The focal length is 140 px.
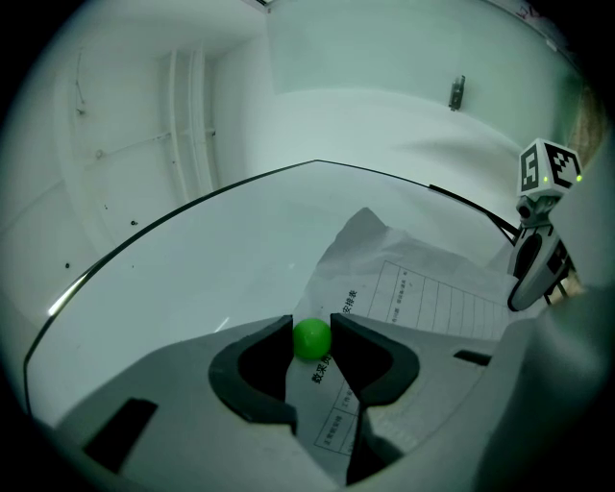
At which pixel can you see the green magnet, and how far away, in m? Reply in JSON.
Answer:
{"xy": [310, 340], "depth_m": 0.086}

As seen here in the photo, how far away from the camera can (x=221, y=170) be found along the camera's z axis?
1.81 meters

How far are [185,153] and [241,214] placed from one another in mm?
2061

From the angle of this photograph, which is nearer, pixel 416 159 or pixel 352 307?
pixel 352 307

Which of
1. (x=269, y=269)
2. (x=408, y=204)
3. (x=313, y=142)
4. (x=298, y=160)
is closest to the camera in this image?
(x=269, y=269)

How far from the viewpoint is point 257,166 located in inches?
59.13

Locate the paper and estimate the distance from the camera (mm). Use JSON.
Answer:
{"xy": [432, 298], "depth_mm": 117}

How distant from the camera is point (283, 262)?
152 mm

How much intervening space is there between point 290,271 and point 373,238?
0.12 metres

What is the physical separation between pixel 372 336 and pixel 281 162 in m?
1.58

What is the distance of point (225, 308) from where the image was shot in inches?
4.23

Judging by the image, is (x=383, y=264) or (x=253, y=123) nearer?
(x=383, y=264)

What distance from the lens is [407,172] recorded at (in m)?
0.88

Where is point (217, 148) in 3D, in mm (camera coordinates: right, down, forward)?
(-1285, -1375, 1640)

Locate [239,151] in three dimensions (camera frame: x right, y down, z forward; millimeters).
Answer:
(-837, -1150, 1501)

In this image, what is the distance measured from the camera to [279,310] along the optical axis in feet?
0.36

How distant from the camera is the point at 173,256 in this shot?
0.15 meters

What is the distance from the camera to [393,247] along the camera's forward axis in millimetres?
175

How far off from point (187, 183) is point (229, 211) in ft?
6.58
